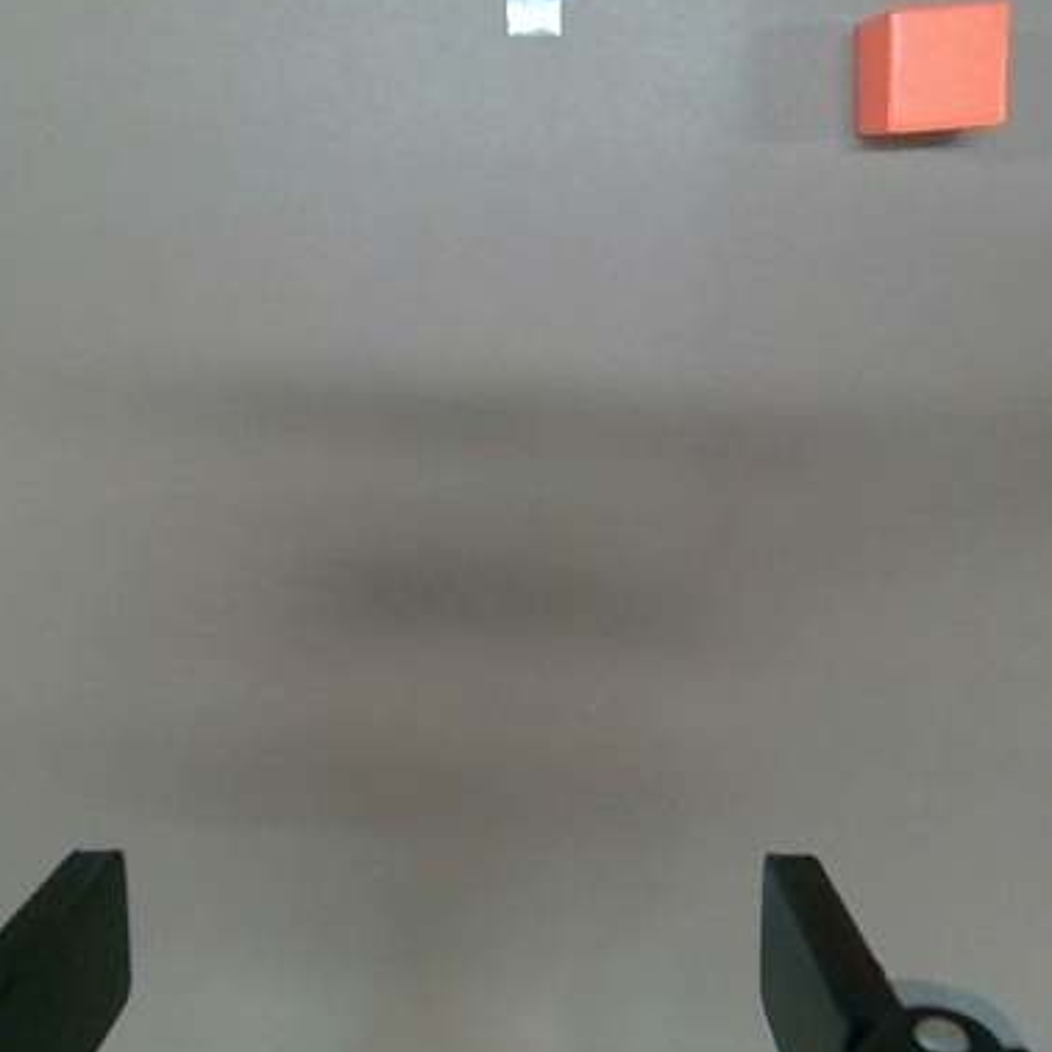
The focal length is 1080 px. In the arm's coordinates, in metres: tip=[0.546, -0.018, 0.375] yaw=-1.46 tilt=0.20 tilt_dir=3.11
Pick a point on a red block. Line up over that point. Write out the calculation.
Red block: at (930, 57)
Going straight down, the gripper lands at: (514, 375)
Error right in the picture ≈ 0.178 m
Error up in the picture ≈ 0.140 m
Picture right, in the arm's axes = (cos(yaw), sin(yaw)) = (cos(-1.46), sin(-1.46)) = (0.111, -0.994)
Picture up, in the arm's axes = (-sin(yaw), cos(yaw)) = (0.994, 0.111)
Move = error right × picture right + error up × picture up = 0.178 × (0.111, -0.994) + 0.140 × (0.994, 0.111) = (0.159, -0.161) m
New position = tip + move = (0.546, -0.018) + (0.159, -0.161) = (0.705, -0.179) m
Distance to move = √(0.159² + (-0.161)²) = 0.226 m
Lined up before moving (within 0.02 m)? 0.226 ≥ 0.02, so no
